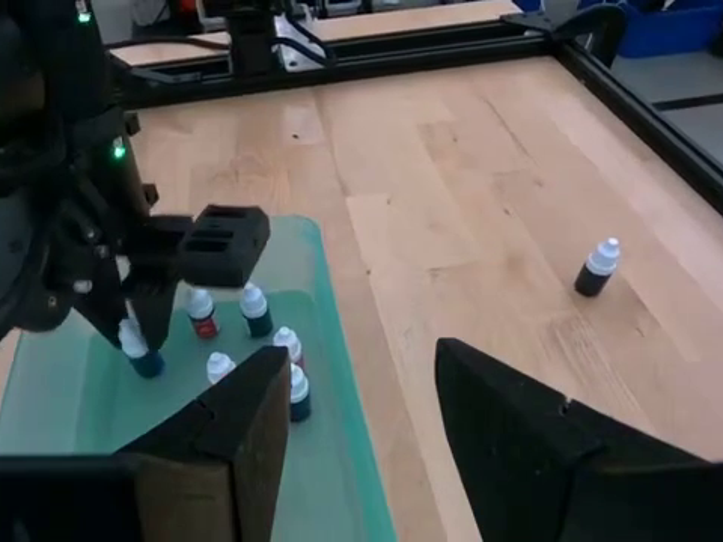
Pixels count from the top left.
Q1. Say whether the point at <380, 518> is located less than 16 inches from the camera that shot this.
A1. yep

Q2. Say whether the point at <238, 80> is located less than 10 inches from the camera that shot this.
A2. nope

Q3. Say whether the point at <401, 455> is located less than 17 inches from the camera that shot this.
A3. yep

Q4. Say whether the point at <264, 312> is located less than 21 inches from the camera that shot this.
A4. yep

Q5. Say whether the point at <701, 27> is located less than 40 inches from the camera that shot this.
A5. nope

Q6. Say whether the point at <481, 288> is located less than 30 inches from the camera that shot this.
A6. yep

